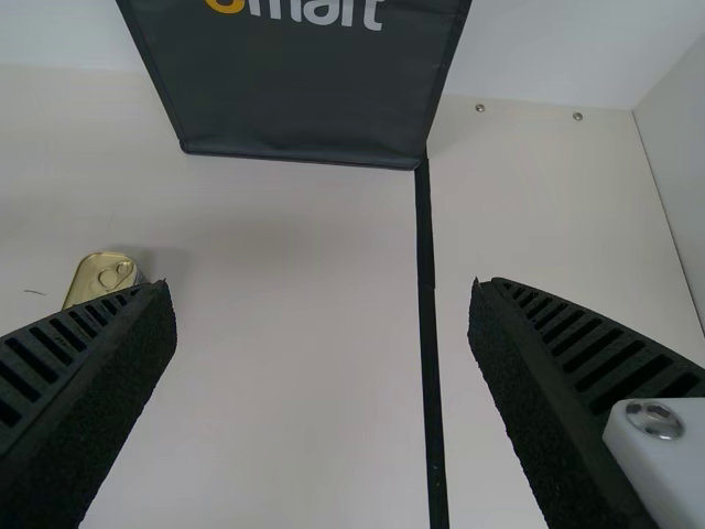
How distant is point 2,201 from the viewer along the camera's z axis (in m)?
0.49

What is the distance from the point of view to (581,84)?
1.906 feet

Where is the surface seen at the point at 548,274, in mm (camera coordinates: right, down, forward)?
(222, 12, 493)

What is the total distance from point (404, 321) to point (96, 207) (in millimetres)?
371

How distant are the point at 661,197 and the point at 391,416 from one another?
1.469 ft

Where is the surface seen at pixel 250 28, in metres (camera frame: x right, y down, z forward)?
(-0.091, -0.208, 0.378)

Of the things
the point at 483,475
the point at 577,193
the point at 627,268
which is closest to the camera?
the point at 483,475

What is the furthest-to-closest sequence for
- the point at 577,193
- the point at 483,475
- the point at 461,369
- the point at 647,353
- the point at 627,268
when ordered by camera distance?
the point at 577,193 → the point at 627,268 → the point at 461,369 → the point at 483,475 → the point at 647,353

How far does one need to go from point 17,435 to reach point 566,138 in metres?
0.65

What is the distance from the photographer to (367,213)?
0.51 meters

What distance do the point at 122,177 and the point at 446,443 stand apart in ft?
1.52

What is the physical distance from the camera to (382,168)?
53.8 cm

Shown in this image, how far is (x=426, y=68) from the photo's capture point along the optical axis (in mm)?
410

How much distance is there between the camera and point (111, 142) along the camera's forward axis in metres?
0.53

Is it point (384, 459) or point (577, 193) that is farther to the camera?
point (577, 193)

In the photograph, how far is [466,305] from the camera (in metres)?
0.47

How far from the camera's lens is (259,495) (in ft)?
1.25

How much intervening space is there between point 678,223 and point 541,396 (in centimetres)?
58.1

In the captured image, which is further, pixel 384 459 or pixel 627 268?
pixel 627 268

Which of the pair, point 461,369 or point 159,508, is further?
point 461,369

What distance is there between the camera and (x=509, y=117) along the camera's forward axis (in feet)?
1.95

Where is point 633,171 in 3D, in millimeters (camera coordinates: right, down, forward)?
(372, -123, 567)

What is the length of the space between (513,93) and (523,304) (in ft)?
1.92
